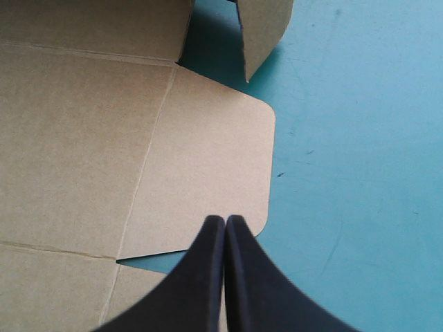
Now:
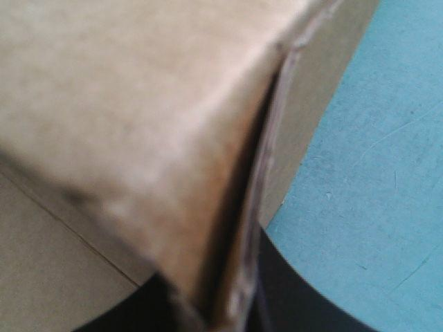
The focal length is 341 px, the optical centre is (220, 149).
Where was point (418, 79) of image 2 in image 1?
out of view
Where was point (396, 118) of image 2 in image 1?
out of view
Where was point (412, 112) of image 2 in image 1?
out of view
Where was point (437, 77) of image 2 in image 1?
out of view
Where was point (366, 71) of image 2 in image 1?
out of view
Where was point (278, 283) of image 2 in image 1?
on the gripper
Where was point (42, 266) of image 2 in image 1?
[30, 88]
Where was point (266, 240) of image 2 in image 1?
on the gripper
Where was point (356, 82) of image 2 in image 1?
out of view
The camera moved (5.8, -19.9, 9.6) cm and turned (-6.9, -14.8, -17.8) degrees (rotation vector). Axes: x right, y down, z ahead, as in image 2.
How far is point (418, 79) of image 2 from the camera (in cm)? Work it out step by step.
Match in image 1: out of view, so can't triangulate
Depth by eye ≈ 26.4 cm
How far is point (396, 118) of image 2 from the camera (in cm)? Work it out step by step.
Match in image 1: out of view, so can't triangulate
Depth by eye ≈ 25.3 cm
